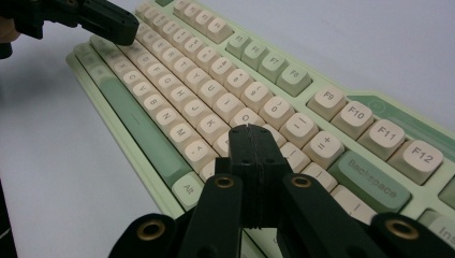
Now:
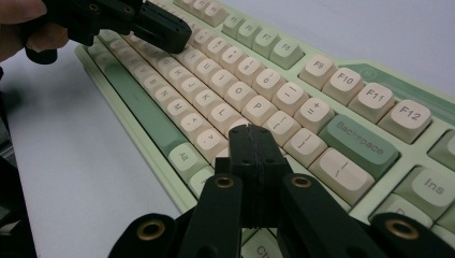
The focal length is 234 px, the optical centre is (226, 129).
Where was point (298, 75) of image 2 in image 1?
[307, 104]
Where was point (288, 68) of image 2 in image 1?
[295, 95]
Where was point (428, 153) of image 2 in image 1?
[439, 196]
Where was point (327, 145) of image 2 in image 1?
[338, 183]
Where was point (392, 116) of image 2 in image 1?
[404, 157]
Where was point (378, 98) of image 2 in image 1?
[389, 136]
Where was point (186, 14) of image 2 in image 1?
[187, 27]
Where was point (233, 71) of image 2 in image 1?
[239, 95]
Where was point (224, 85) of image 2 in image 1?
[230, 111]
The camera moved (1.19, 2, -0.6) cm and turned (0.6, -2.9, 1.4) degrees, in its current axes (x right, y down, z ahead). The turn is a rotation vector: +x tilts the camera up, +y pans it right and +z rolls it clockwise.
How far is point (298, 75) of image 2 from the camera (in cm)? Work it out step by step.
Match in image 1: (307, 104)
Lens distortion: small
With the camera's turn undone = (307, 104) rotated by (-0.6, 2.9, -1.4) degrees = (320, 104)
Shift in y = 104 - 75 = 29 px
Pixels from centre = 104 - 129 = -25 px
Depth = (focal length * move down - pixels from centre * move ahead) / shift = (234 * 2 - (-25) * (-0.6)) / 29 = (468 - 15) / 29 = 453 / 29 = 15.6 cm
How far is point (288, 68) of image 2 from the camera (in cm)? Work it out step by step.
Match in image 1: (295, 95)
Lens distortion: small
With the camera's turn undone = (295, 95) rotated by (-0.6, 2.9, -1.4) degrees = (307, 95)
Shift in y = 95 - 68 = 27 px
Pixels from centre = 95 - 129 = -34 px
Depth = (focal length * move down - pixels from centre * move ahead) / shift = (234 * 2 - (-34) * (-0.6)) / 27 = (468 - 20.4) / 27 = 447.6 / 27 = 16.6 cm
